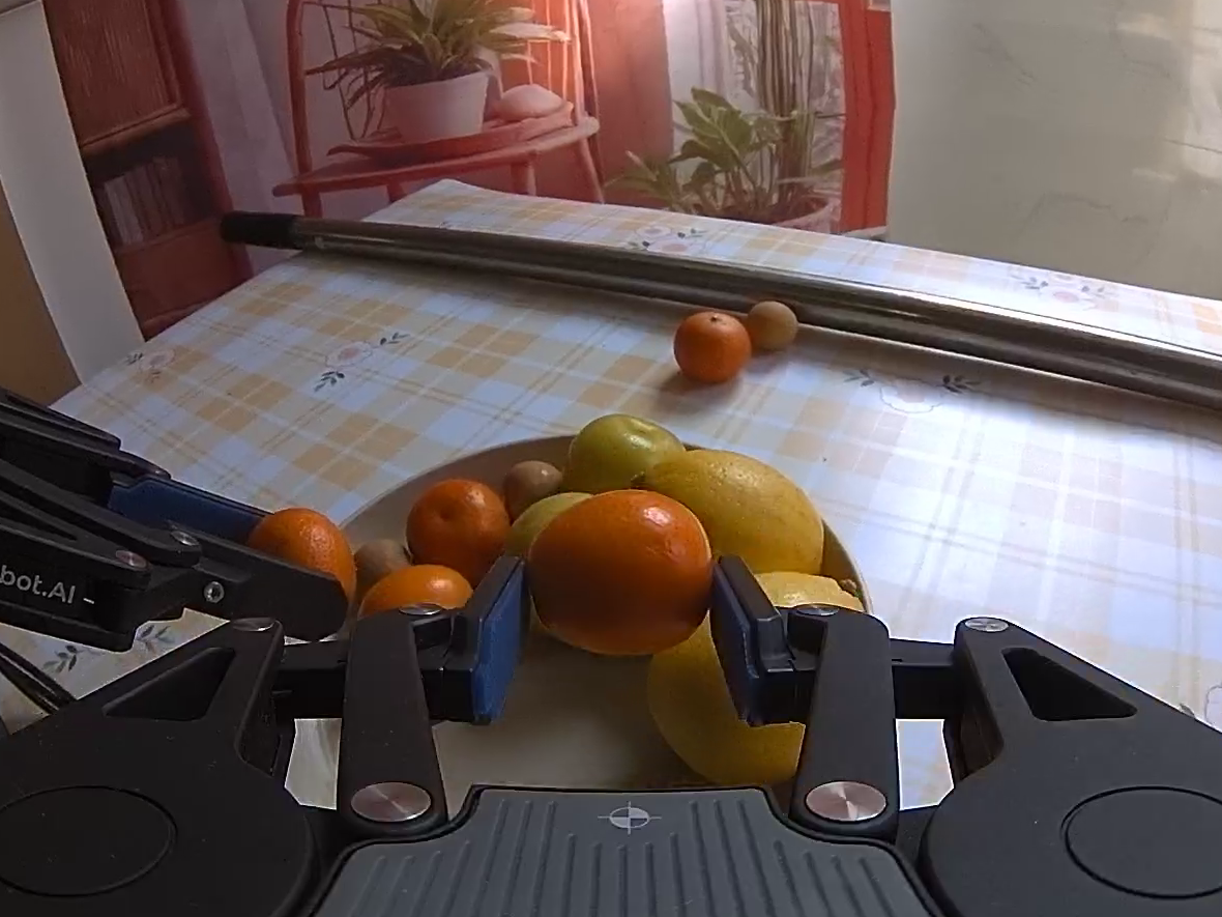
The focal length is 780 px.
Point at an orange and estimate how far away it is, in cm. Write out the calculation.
Location: (623, 565)
Edges: (619, 490), (619, 655)
Apparent span = 655 - 490 = 165 px
True span ~ 3.1 cm
Depth = focal length * true span / apparent span = 780 * 3.1 / 165 = 14.7 cm
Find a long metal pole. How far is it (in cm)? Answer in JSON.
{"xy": [1004, 336], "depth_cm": 35.3}
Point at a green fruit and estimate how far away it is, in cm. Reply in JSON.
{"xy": [612, 448], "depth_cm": 27.1}
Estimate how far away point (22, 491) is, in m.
0.124
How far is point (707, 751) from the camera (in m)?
0.178
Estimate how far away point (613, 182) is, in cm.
110.8
